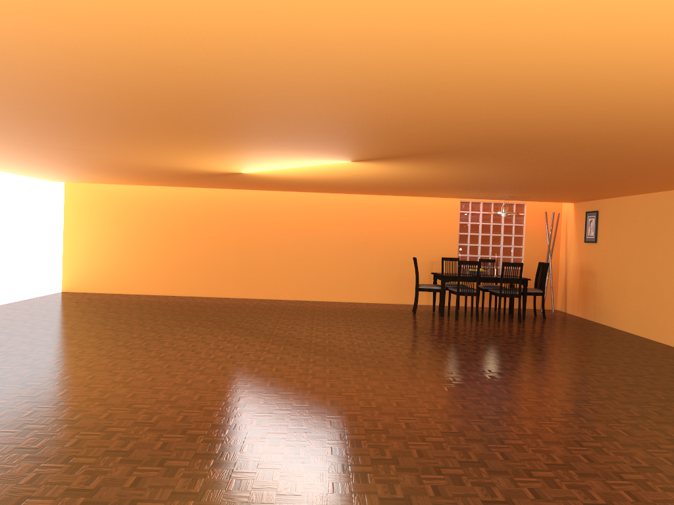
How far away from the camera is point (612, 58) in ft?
6.63

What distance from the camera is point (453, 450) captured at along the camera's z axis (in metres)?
2.95

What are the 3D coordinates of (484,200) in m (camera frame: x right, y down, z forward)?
(2.38, -0.83, 9.43)

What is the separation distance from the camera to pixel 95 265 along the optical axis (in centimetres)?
932

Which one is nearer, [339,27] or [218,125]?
[339,27]

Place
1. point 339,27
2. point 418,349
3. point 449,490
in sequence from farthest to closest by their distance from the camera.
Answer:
point 418,349 → point 449,490 → point 339,27

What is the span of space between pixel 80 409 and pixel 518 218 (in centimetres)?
767

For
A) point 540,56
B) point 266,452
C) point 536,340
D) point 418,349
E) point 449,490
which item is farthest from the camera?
point 536,340

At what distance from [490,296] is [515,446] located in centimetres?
532

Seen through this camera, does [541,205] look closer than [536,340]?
No

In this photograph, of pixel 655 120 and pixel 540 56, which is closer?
pixel 540 56

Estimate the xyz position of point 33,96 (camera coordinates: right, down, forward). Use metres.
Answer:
(-1.56, -0.80, 3.00)

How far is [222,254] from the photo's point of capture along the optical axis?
9.36 m

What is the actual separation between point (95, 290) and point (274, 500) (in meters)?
7.90

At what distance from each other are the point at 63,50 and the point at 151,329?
4.40m

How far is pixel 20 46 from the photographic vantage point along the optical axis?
215 cm

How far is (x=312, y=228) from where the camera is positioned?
9382 mm

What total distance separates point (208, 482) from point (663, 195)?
6.18m

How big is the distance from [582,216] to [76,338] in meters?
7.04

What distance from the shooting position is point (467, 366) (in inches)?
194

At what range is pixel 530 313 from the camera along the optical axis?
347 inches

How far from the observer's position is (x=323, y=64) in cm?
223

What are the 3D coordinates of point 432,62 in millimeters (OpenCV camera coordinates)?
(352, -701, 2146)
